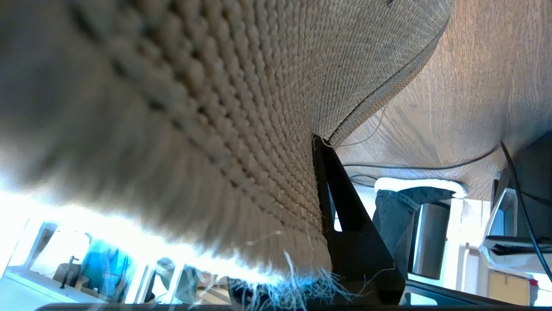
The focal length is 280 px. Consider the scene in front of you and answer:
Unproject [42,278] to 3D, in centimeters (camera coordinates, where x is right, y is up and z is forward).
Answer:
(-94.2, -48.1, 113.2)

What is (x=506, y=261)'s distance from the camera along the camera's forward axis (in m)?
0.524

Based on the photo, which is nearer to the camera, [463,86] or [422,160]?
[463,86]

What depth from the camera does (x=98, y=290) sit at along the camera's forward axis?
1.105 metres

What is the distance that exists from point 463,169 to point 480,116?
0.335 m

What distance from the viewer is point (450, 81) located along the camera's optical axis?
0.428 m

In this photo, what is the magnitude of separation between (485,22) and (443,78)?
0.119 m

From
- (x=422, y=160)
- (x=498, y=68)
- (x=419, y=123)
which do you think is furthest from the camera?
(x=422, y=160)

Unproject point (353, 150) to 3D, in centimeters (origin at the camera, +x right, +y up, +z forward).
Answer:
(23.9, 2.9, 84.6)

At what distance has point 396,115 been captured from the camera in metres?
0.575

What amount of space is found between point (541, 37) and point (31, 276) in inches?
64.07

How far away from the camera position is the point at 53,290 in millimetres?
1036

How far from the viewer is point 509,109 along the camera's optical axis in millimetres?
458

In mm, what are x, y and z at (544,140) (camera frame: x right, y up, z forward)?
(457, 33, 466)

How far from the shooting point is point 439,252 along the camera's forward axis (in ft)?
3.513

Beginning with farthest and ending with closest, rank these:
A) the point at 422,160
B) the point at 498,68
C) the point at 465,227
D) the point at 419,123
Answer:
the point at 465,227
the point at 422,160
the point at 419,123
the point at 498,68

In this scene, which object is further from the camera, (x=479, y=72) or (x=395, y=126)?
(x=395, y=126)

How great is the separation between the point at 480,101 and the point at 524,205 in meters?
0.184

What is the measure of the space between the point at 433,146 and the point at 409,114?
0.590 ft

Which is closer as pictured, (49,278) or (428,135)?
(428,135)

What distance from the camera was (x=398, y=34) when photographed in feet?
0.406

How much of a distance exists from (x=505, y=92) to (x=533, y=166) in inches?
6.07

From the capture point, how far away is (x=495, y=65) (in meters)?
0.372
